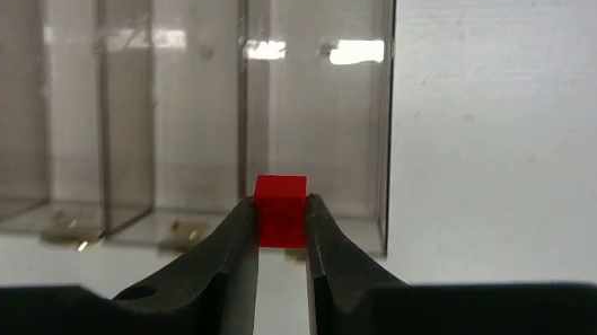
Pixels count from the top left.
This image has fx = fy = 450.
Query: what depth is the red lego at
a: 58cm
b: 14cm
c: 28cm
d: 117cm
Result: b
